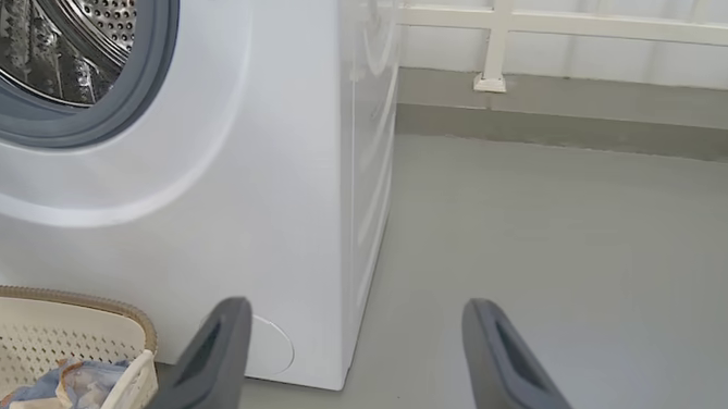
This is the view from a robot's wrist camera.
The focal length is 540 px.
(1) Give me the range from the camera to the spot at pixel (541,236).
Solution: Around 0.840 m.
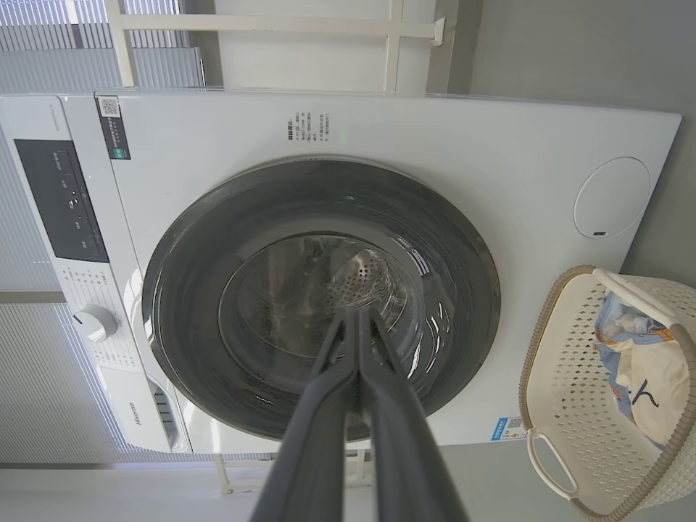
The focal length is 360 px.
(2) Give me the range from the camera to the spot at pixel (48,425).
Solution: Around 1.832 m.
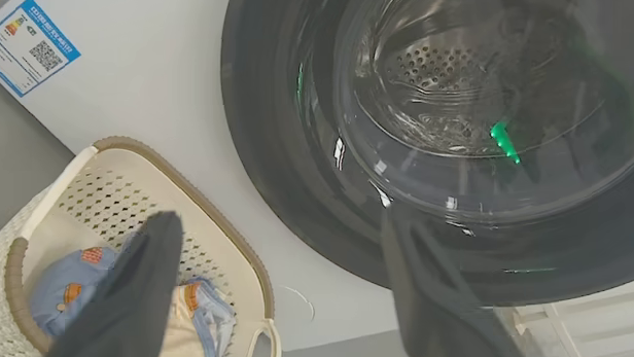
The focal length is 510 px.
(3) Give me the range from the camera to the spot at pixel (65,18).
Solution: Around 0.431 m.
